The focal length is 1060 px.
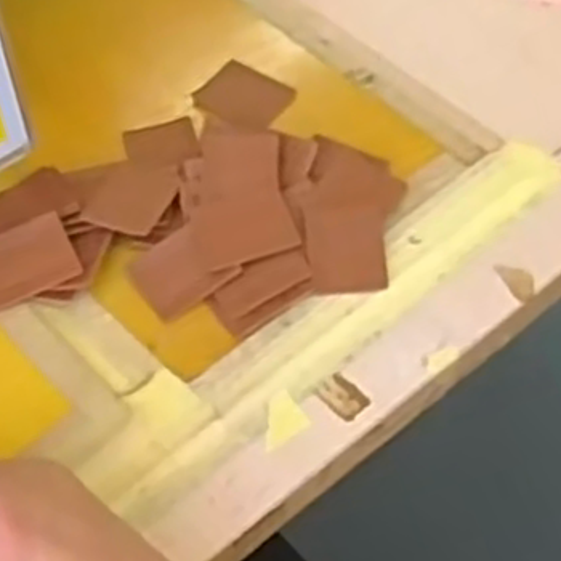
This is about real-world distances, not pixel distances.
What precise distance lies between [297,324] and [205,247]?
0.05 metres

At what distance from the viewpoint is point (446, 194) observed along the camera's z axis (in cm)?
46.4

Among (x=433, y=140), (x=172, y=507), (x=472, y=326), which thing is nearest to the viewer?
(x=172, y=507)

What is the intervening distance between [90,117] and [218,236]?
0.325 ft

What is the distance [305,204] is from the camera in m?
0.45

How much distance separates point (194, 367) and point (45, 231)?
0.289 feet

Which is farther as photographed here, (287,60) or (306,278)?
(287,60)

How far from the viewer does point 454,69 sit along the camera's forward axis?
51.5 centimetres

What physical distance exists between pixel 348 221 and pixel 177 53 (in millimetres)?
133

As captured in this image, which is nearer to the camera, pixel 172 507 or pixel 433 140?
pixel 172 507

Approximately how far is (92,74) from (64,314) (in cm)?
13.8

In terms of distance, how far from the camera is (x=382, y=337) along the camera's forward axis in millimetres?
428

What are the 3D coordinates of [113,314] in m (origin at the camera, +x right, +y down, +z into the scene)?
(-0.068, 0.014, 0.429)

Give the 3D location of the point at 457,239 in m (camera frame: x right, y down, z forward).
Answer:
(0.074, -0.016, 0.453)

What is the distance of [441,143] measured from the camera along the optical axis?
1.586ft

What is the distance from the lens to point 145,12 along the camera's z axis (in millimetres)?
534

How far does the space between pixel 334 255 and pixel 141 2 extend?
0.603 ft

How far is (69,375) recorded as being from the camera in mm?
411

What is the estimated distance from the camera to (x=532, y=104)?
50.3 centimetres

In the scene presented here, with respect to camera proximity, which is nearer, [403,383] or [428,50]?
[403,383]

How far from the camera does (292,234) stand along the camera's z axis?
0.44m

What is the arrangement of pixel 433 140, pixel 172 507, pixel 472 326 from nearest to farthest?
pixel 172 507 < pixel 472 326 < pixel 433 140

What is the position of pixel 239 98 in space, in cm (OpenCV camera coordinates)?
(-1.9, -8.3, 50.2)
